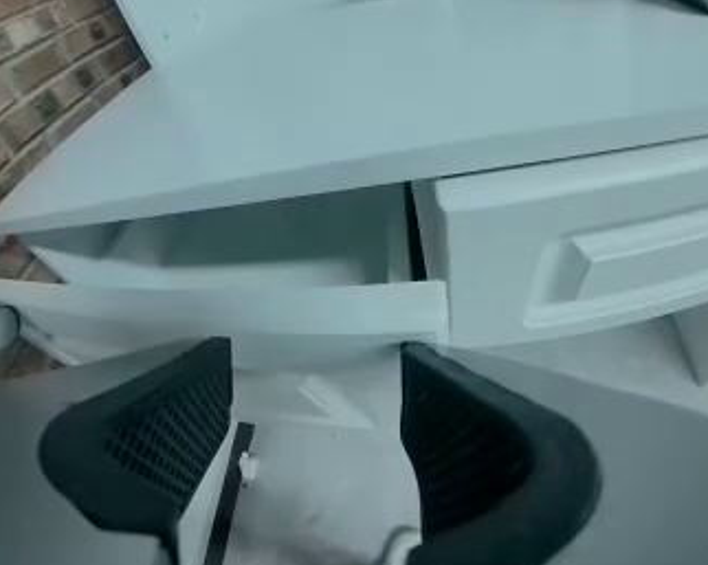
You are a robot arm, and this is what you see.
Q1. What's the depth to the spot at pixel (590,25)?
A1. Its depth is about 14.2 centimeters.

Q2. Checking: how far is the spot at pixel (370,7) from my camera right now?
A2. Approximately 25.8 centimeters.

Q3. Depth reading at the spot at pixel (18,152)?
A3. Around 30.2 centimeters.

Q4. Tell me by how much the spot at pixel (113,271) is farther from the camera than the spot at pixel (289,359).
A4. 21.7 centimeters more distance.

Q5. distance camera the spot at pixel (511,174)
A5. About 11.9 centimeters from the camera.

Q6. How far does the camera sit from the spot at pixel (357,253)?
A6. Approximately 35.3 centimeters.

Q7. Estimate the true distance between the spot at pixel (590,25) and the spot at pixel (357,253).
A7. Estimated: 28.1 centimeters.

